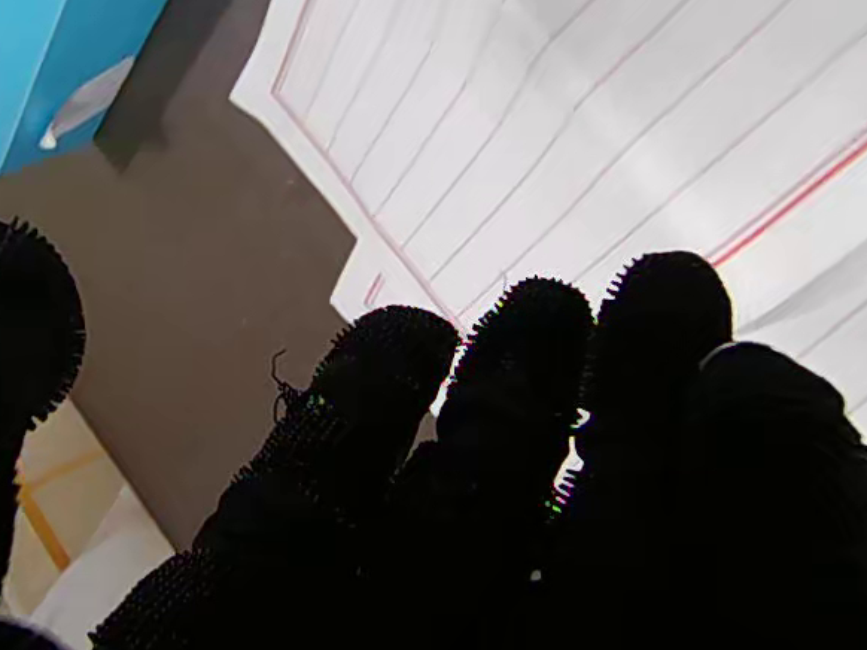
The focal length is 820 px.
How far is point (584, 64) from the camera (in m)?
0.223
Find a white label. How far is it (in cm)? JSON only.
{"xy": [84, 103], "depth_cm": 38.4}
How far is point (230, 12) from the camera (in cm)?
32.4
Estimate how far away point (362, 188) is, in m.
0.305
